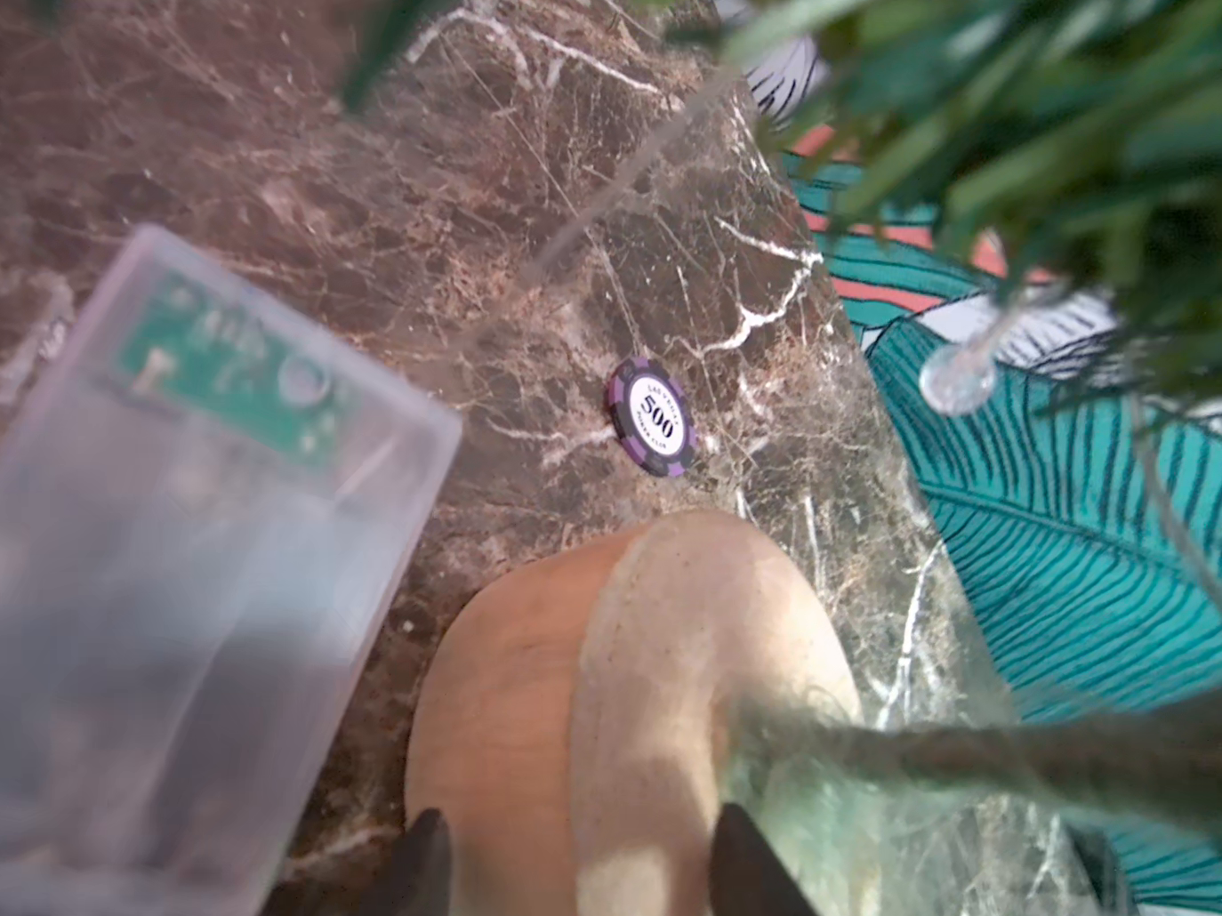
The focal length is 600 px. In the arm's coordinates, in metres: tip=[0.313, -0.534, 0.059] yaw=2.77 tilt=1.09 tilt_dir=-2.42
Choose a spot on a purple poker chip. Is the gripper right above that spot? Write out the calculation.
Purple poker chip: at (651, 429)
Spot straight below the gripper: (576, 837)
Error right in the picture: about 0.060 m
Error up in the picture: about 0.108 m
Picture right, in the arm's axes = (cos(yaw), sin(yaw)) = (cos(2.77), sin(2.77)) = (-0.932, 0.363)
Picture up, in the arm's axes = (-sin(yaw), cos(yaw)) = (-0.363, -0.932)
Move = error right * picture right + error up * picture up = 0.060 * (-0.932, 0.363) + 0.108 * (-0.363, -0.932) = (-0.095, -0.079) m
Goal = tip + move = (0.313, -0.534) + (-0.095, -0.079) = (0.218, -0.613) m
Distance to move = sqrt((-0.095)^2 + (-0.079)^2) = 0.124 m
Lined up (within 0.02 m)? 0.124 >= 0.02, so no
